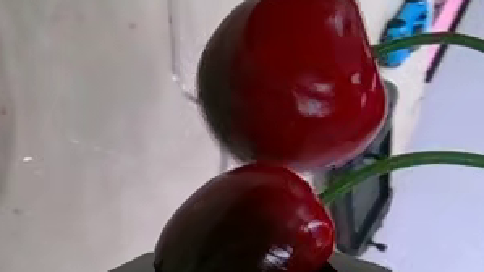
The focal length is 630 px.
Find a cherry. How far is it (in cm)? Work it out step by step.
Location: (288, 80)
Edges: (203, 107), (372, 55)
Apparent span = √((372 − 203)² + (107 − 55)²) = 177 px
Actual span ≈ 2.7 cm
Depth = focal length × actual span / apparent span = 630 × 2.7 / 177 = 9.6 cm
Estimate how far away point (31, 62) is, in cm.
20.9
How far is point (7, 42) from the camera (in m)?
0.20
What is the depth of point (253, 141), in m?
0.10
